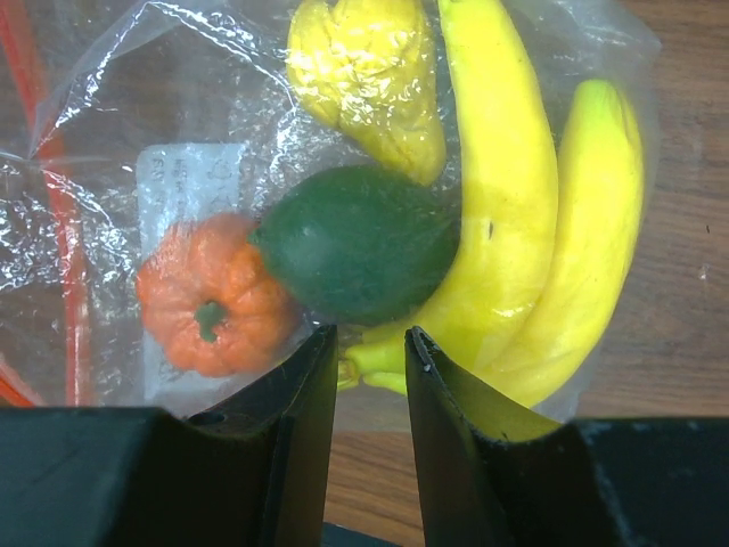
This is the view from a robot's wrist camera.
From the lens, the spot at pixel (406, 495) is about 26.9 centimeters away.
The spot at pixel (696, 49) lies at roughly 19.4 centimeters from the camera.
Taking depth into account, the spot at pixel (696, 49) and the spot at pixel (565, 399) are 17.3 centimeters apart.
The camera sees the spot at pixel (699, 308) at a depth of 21.8 centimeters.
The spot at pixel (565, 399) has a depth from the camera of 23.4 centimeters.
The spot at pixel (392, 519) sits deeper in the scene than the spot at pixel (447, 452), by 20.7 centimeters.
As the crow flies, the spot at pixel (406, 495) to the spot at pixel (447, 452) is 22.6 centimeters.
